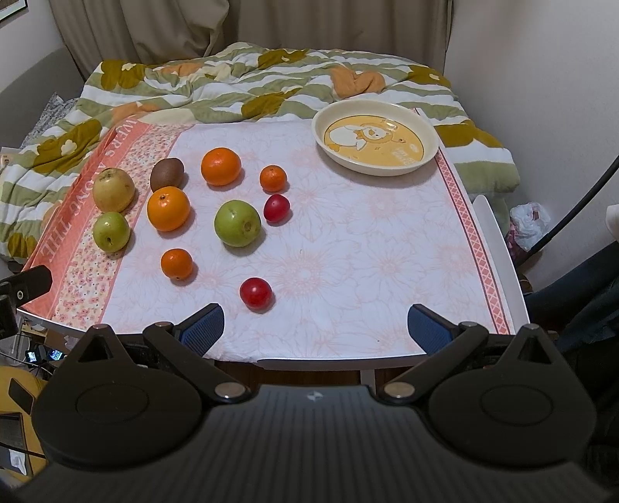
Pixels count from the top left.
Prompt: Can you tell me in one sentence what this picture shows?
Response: A gripper with two open jaws faces a table covered with a pink-and-white cloth, holding scattered round fruits and a yellow-centred dish, with a patterned quilt behind it.

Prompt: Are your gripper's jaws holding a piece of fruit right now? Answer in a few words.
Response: No, they are empty.

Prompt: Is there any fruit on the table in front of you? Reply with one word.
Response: Yes

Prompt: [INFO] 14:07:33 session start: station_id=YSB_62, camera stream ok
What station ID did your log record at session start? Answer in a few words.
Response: YSB_62

Prompt: distance the cloth-covered table at (348, 248) and the plastic bag at (528, 226)
Tell me briefly.
Response: About 69.0 cm apart.

